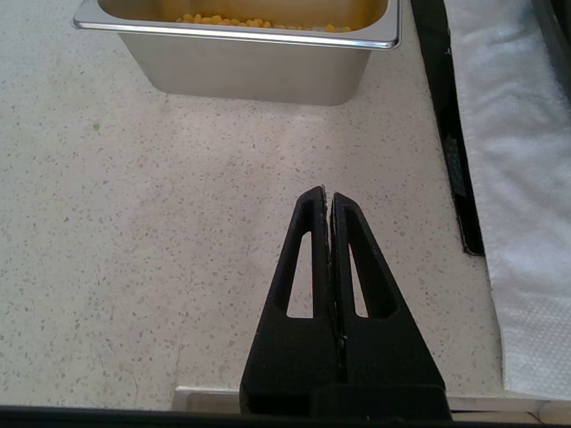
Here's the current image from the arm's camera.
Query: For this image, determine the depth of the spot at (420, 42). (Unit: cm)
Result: 40.1 centimetres.
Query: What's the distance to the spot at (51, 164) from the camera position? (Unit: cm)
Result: 33.8 centimetres.
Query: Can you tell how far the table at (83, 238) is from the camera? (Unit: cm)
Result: 30.2 centimetres.
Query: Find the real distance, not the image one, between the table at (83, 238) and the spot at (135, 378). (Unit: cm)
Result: 11.9 centimetres.
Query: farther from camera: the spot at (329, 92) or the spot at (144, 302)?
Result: The spot at (329, 92).
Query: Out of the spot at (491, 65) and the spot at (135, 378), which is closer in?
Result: The spot at (135, 378).
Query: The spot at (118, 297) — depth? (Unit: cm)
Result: 27.8 centimetres.
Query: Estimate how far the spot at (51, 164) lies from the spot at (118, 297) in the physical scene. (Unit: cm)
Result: 14.7 centimetres.
